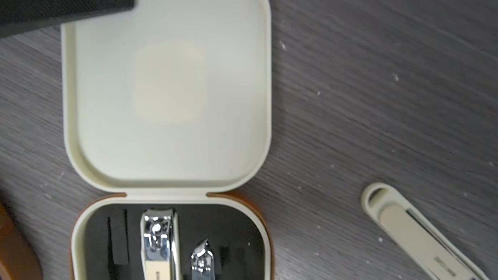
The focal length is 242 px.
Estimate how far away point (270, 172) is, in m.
0.136
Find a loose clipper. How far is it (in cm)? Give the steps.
Pixel: (430, 249)
Opposite edges: (415, 262), (442, 234)
Span in pixels = √((442 - 415)² + (262 - 234)²) = 39 px
Actual span ≈ 1.9 cm
Distance = focal length · actual span / span in pixels = 242 · 1.9 / 39 = 11.8 cm
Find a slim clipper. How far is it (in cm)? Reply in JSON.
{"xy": [203, 271], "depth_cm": 13.1}
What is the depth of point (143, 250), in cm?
12.8
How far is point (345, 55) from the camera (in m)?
0.126
